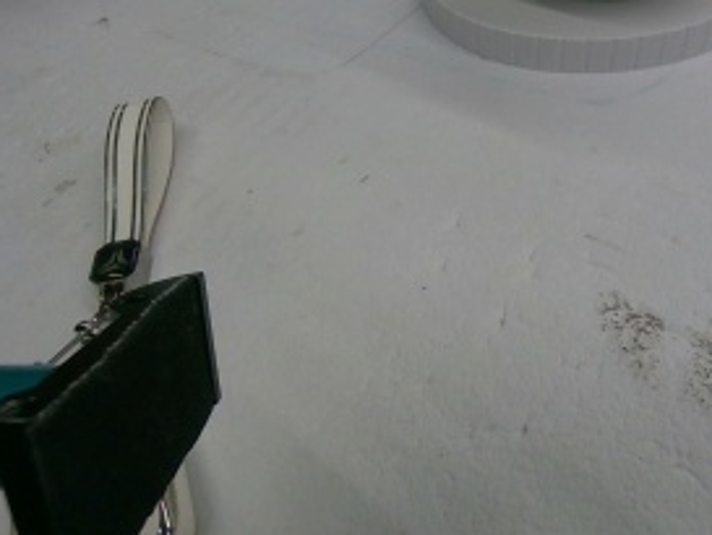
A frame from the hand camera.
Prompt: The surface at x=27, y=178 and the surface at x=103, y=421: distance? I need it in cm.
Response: 22.3

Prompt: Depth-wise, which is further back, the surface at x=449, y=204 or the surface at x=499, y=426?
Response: surface at x=449, y=204

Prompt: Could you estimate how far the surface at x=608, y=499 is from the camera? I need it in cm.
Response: 12.6

